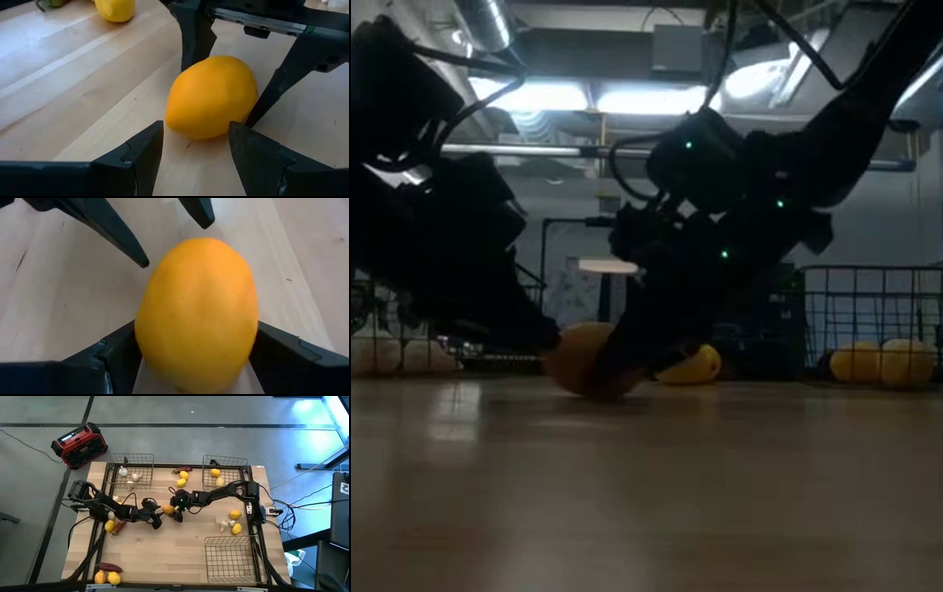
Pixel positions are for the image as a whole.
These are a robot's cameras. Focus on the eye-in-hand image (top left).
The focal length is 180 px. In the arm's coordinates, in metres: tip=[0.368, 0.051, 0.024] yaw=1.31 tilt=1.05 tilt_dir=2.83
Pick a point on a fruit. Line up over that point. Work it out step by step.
Fruit: pixel (212, 97)
Going straight down, the gripper lands at: (185, 153)
Offset right in the picture ≈ 0.010 m
Offset up in the picture ≈ 0.016 m
Picture right, in the arm's axes = (cos(yaw), sin(yaw)) = (cos(1.31), sin(1.31)) = (0.258, 0.966)
Picture up, in the arm's axes = (-sin(yaw), cos(yaw)) = (-0.966, 0.258)
Move = offset right × picture right + offset up × picture up = 0.010 × (0.258, 0.966) + 0.016 × (-0.966, 0.258) = (-0.013, 0.014) m
Goal = tip + move = (0.368, 0.051) + (-0.013, 0.014) = (0.355, 0.065) m
Distance to move = √((-0.013)² + 0.014²) = 0.019 m
Already lined up (within 0.02 m)? 0.019 < 0.02, so yes
